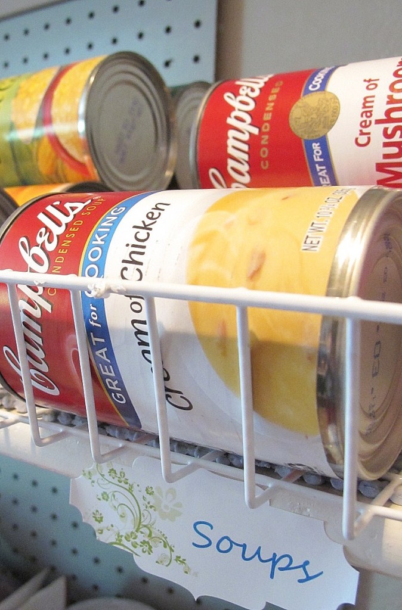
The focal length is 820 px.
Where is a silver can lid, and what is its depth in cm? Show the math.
Pixel: (129, 124)
Edges: (118, 52), (140, 189)
Size in the image = sqrt((140 - 118)**2 + (189 - 52)**2) = 139 px
Actual size ~ 6.3 cm
Depth = focal length * actual size / size in the image = 820 * 6.3 / 139 = 37.2 cm
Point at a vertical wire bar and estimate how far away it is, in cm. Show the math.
Pixel: (351, 428)
Edges: (349, 539), (353, 320)
Size in the image = sqrt((353 - 349)**2 + (539 - 320)**2) = 219 px
Actual size ~ 5.7 cm
Depth = focal length * actual size / size in the image = 820 * 5.7 / 219 = 21.3 cm
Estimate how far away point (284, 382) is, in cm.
23.1
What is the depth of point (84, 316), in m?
0.260
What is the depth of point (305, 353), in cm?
22.6
